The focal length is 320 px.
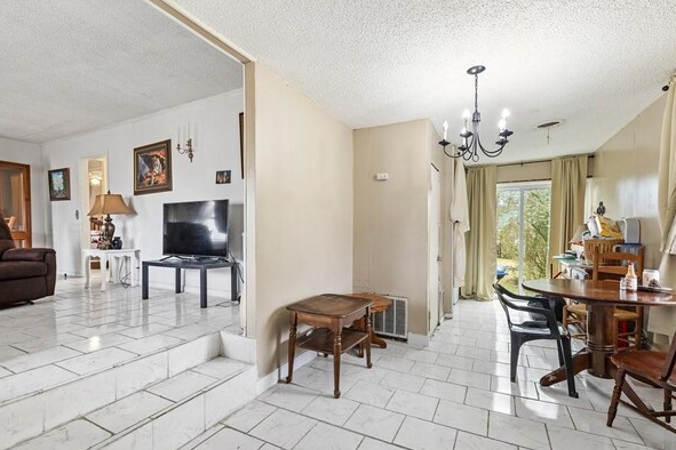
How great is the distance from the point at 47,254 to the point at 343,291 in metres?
3.28

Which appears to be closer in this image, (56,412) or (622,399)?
(56,412)

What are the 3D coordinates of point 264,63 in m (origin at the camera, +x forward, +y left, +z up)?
(2.45, 0.55, 1.22)

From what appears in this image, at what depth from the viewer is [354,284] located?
393 cm

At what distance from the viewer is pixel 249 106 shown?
2.42 meters

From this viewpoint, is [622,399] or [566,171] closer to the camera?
[622,399]

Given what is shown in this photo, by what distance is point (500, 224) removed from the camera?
20.0ft

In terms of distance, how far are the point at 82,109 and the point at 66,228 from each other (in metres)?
2.44

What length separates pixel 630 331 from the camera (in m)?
3.43

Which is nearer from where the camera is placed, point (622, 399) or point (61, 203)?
point (622, 399)

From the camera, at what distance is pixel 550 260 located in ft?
18.1

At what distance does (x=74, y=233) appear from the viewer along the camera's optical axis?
5.26 m

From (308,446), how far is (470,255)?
16.1ft

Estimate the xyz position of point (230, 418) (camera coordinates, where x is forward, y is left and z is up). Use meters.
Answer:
(2.12, 0.72, -1.30)

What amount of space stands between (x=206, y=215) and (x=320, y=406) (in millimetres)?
2415

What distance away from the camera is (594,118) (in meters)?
3.65

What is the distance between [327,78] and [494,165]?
4.40m

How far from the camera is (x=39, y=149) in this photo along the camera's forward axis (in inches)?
220

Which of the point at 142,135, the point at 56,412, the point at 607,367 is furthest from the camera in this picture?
the point at 142,135

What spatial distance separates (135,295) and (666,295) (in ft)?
16.7

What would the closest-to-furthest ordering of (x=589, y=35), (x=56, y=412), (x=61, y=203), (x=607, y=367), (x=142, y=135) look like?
(x=56, y=412) < (x=589, y=35) < (x=607, y=367) < (x=142, y=135) < (x=61, y=203)

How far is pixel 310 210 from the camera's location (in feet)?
10.2

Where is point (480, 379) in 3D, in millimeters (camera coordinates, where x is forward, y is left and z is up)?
(2704, -1203, -1307)
